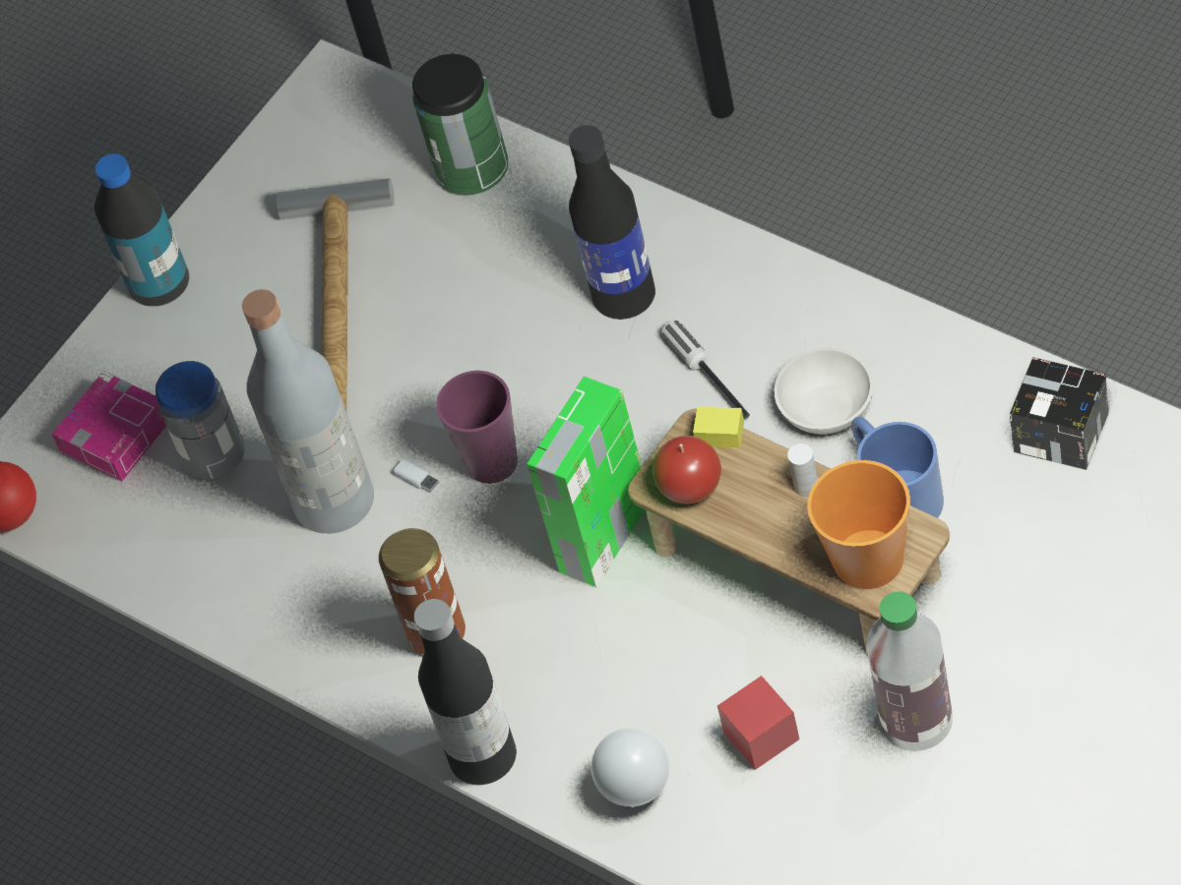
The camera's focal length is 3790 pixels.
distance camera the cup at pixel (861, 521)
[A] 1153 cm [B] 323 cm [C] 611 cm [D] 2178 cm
[B] 323 cm
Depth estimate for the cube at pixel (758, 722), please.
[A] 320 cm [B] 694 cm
[A] 320 cm
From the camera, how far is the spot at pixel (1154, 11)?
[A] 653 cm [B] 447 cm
[B] 447 cm
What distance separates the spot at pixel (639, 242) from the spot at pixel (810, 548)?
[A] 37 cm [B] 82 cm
[A] 37 cm
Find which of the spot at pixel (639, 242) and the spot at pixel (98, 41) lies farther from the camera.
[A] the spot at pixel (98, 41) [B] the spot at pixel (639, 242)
[A] the spot at pixel (98, 41)
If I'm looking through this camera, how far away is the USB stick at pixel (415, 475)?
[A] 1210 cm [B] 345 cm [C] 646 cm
[B] 345 cm
